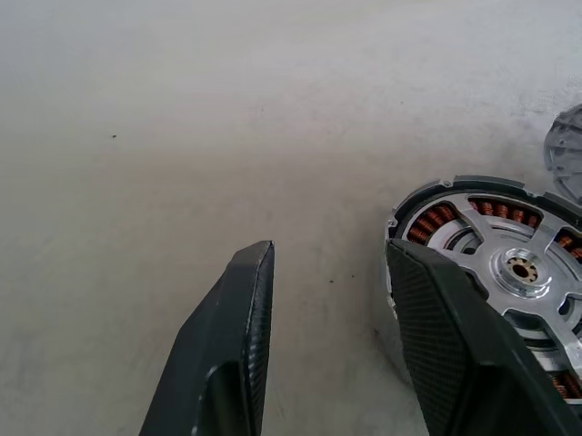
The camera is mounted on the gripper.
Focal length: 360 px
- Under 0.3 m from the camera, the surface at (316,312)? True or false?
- true
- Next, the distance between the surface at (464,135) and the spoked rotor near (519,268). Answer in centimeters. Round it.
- 11 cm
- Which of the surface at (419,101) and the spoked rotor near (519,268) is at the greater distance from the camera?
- the surface at (419,101)
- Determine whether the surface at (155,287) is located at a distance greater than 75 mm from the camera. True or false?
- true
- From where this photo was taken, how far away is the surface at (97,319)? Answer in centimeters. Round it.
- 13 cm
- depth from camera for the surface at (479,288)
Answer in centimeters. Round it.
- 12 cm
